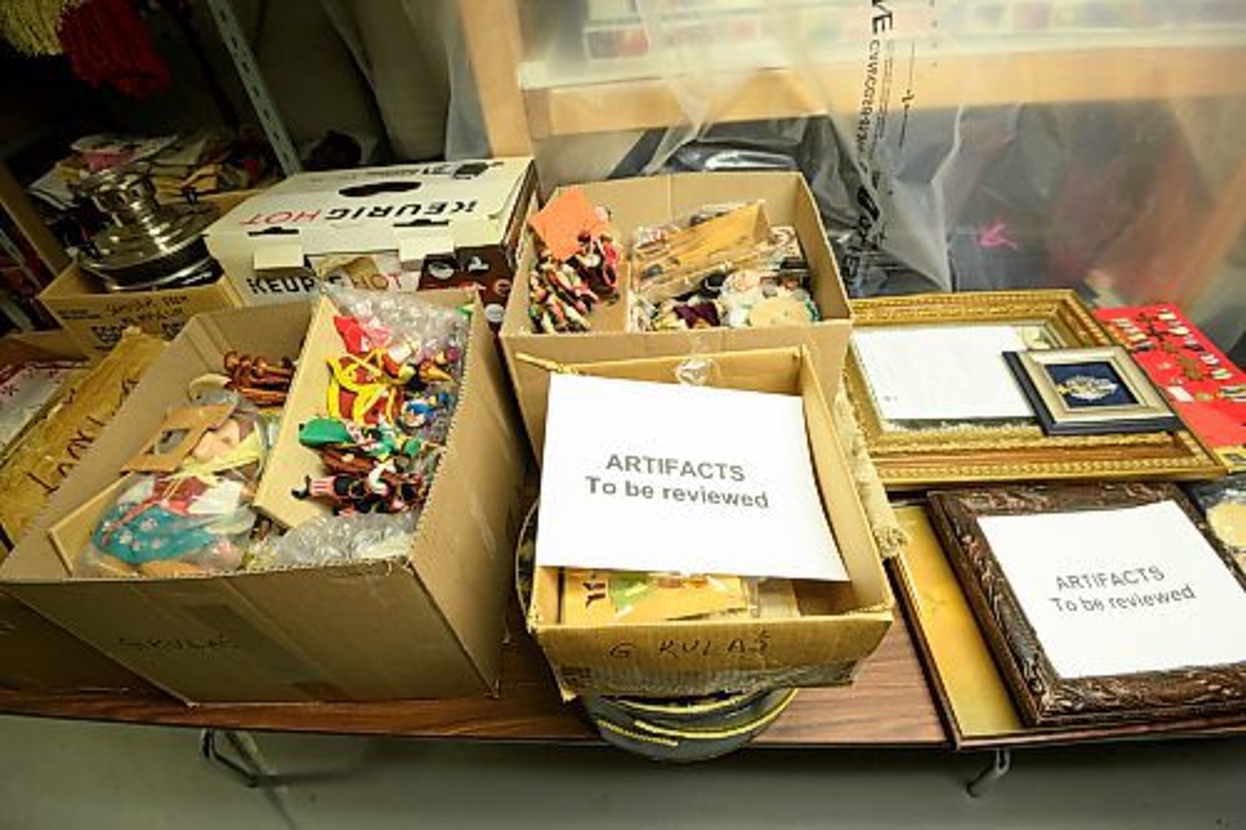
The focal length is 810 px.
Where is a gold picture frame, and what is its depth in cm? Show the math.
Pixel: (1020, 434)
Opposite edges: (846, 365), (1224, 469)
Span in pixels = sqrt((1224 - 846)^2 + (469 - 365)^2) = 392 px
Actual span ≈ 49.6 cm
Distance = focal length * actual span / span in pixels = 810 * 49.6 / 392 = 102.5 cm
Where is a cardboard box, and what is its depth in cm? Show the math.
Pixel: (746, 639)
Opposite edges: (651, 694), (838, 434)
Span in pixels = sqrt((838 - 651)^2 + (694 - 434)^2) = 320 px
Actual span ≈ 27.9 cm
Distance = focal length * actual span / span in pixels = 810 * 27.9 / 320 = 70.6 cm
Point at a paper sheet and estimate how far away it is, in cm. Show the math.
Pixel: (681, 482)
Opposite edges: (544, 457), (821, 509)
Span in pixels = sqrt((821 - 544)^2 + (509 - 457)^2) = 282 px
Actual span ≈ 27.6 cm
Distance = focal length * actual span / span in pixels = 810 * 27.6 / 282 = 79.3 cm
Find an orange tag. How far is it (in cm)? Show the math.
Pixel: (566, 223)
Opposite edges: (542, 240), (591, 205)
Span in pixels = sqrt((591 - 542)^2 + (240 - 205)^2) = 60 px
Actual span ≈ 7.8 cm
Distance = focal length * actual span / span in pixels = 810 * 7.8 / 60 = 105.3 cm
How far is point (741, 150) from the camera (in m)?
1.135
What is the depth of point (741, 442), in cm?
83.2
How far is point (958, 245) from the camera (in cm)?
117.2
